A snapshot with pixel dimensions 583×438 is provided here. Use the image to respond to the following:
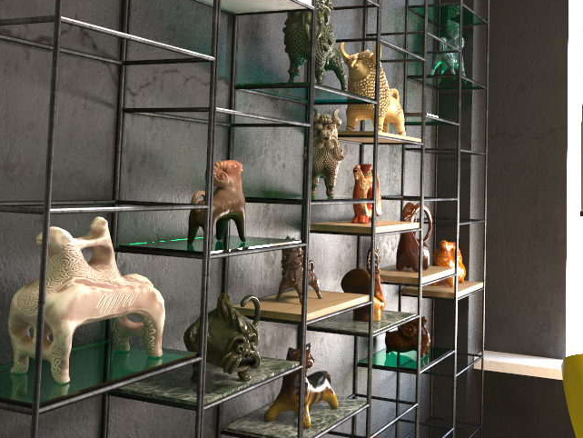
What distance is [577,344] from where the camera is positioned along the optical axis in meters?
4.45

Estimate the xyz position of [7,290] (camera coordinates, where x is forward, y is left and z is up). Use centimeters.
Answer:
(171, 58, -14)

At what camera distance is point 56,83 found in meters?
1.40

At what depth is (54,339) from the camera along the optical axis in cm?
156

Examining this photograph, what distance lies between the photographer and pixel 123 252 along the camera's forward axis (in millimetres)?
1969

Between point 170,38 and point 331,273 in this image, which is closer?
point 170,38

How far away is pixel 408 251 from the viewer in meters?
3.36

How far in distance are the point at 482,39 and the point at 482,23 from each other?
24 centimetres

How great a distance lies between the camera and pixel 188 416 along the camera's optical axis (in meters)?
2.31

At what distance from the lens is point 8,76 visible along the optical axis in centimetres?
166

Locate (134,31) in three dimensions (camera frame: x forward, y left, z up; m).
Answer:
(1.99, 0.39, 0.47)

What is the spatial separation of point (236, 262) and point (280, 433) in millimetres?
504

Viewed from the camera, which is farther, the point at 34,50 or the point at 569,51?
the point at 569,51

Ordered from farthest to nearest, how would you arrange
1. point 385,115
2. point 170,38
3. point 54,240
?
point 385,115 → point 170,38 → point 54,240

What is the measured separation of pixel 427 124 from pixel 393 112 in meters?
0.66

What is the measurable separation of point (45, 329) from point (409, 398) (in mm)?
2625

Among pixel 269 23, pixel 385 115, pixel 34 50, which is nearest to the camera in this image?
pixel 34 50

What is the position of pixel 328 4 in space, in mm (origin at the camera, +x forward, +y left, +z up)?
(2446, -113, 665)

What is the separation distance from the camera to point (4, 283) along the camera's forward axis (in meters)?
1.70

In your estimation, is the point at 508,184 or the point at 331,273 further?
the point at 508,184

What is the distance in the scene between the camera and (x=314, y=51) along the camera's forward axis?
227cm

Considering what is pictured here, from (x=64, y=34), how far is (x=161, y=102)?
1.22ft

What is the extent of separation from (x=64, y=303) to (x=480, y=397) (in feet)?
10.8
